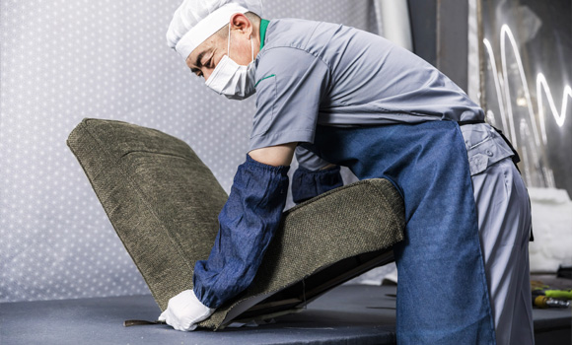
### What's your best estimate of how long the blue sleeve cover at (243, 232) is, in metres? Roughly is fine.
0.3 m

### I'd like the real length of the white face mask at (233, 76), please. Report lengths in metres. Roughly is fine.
0.2 m

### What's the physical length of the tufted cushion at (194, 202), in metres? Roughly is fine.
0.8 m

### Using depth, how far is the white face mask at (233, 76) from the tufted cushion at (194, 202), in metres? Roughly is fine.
0.4 m

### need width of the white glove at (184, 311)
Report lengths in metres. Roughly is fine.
0.1 m

